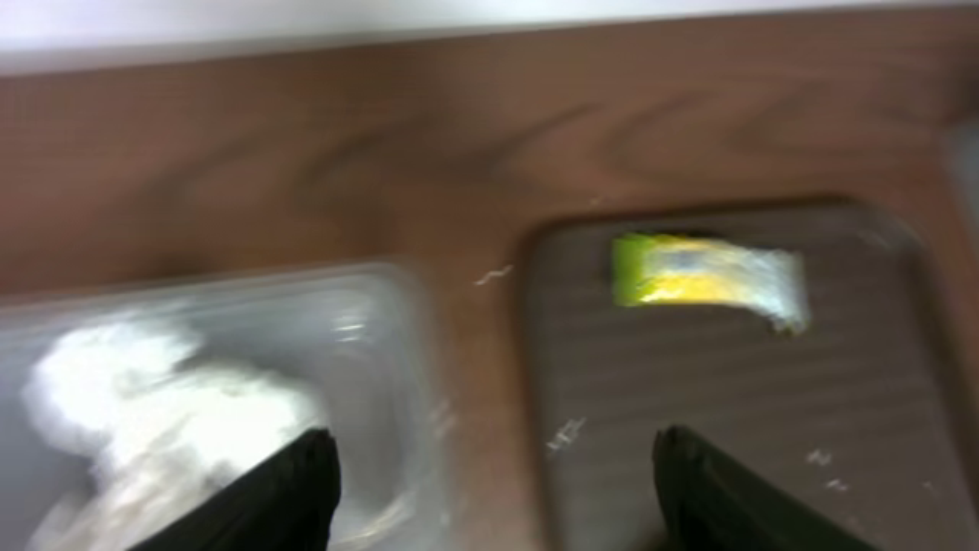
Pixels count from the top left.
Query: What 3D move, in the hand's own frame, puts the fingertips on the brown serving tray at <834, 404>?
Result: Right 225 millimetres; down 146 millimetres; forward 184 millimetres
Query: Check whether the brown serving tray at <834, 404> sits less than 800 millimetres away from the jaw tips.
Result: Yes
